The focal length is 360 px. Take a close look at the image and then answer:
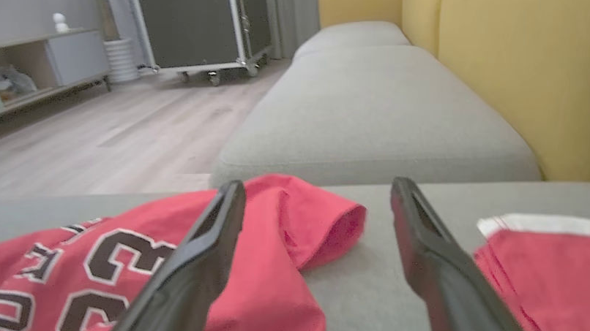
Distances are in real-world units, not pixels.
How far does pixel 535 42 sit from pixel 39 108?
309.9 centimetres

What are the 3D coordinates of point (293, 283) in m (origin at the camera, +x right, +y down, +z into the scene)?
(0.000, 0.074, 0.226)

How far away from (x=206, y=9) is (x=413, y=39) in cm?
142.3

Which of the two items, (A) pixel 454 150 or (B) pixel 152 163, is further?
(B) pixel 152 163

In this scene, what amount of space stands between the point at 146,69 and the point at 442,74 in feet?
11.243

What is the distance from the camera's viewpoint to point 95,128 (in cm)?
205.8

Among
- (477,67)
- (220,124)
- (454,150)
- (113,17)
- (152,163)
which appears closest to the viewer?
(454,150)

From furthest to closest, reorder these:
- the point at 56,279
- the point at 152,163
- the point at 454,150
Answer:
the point at 152,163 → the point at 454,150 → the point at 56,279

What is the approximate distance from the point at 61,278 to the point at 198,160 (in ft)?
4.162

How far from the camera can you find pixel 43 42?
234.8 centimetres

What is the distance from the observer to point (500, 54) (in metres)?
0.760

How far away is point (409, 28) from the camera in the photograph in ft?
6.735

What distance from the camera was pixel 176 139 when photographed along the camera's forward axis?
175.5 cm

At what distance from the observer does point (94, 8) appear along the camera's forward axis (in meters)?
3.203

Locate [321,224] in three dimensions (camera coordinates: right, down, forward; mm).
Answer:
(22, 48, 291)

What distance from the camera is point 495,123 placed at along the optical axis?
0.635 m

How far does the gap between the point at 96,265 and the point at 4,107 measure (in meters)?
2.389

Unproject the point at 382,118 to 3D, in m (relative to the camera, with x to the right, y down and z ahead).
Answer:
(0.161, -0.086, 0.658)

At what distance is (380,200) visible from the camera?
38.8cm

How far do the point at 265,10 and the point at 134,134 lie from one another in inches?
73.30

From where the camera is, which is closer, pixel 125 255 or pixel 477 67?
pixel 125 255

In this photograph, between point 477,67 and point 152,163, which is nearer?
point 477,67

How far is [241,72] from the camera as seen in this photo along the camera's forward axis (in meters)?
3.015
